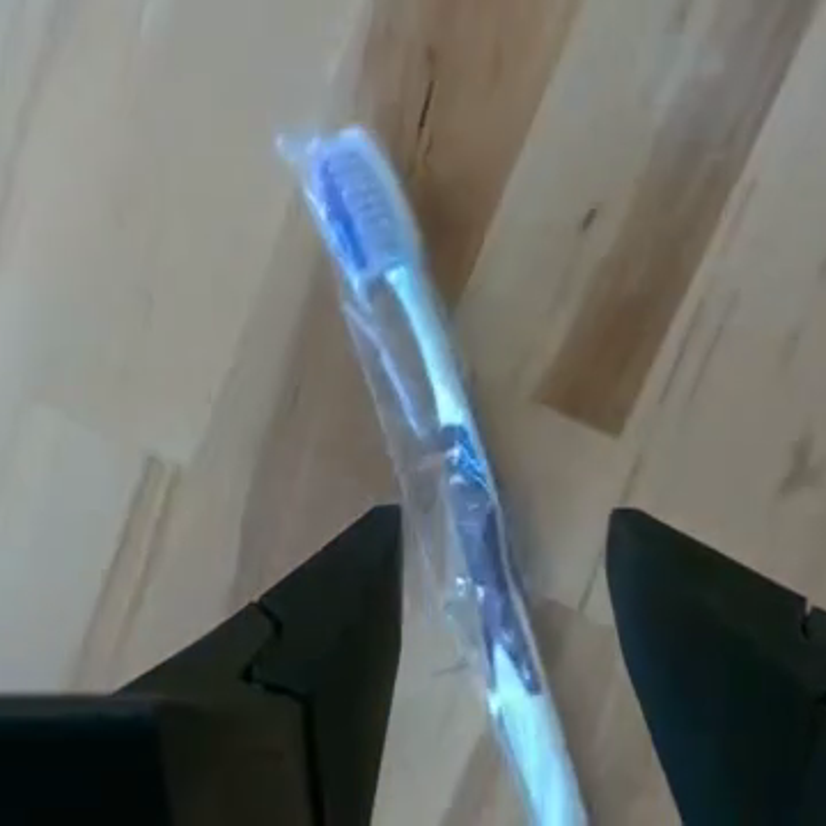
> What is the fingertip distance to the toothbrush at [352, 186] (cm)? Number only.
8.9
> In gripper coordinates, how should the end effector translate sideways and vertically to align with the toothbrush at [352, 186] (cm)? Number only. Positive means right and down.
(-2.8, -4.8)
